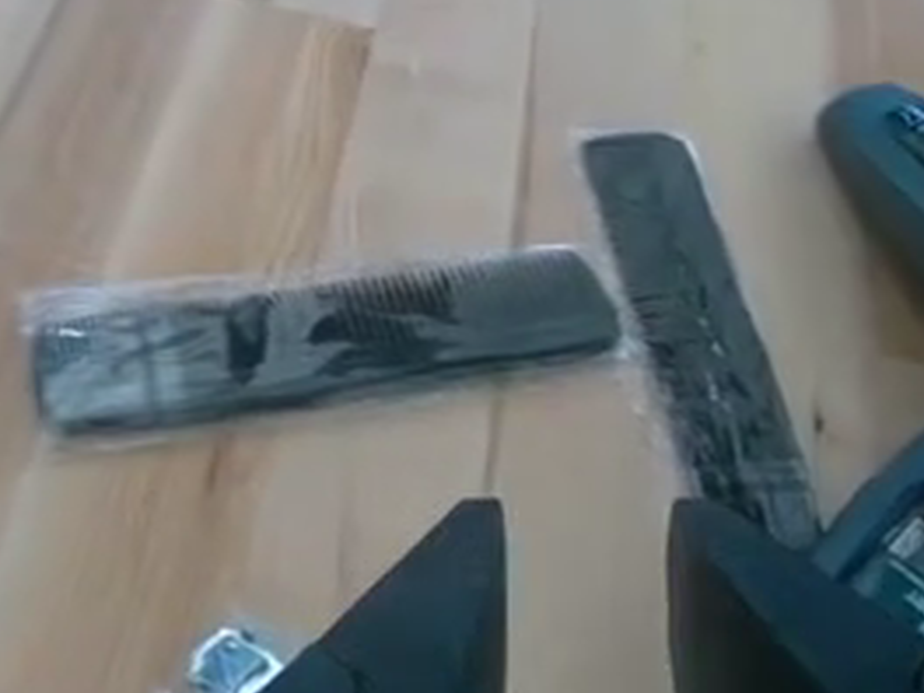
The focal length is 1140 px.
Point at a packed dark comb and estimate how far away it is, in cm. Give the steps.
Pixel: (176, 355)
Endpoints: (32, 368), (618, 316)
Apparent size = √((618 - 32)² + (368 - 316)²) = 588 px
Physical size ≈ 12.9 cm
Distance from the camera = focal length × physical size / apparent size = 1140 × 12.9 / 588 = 25.0 cm
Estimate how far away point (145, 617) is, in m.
0.20
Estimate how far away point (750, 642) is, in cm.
7.9
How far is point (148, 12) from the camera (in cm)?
29.2
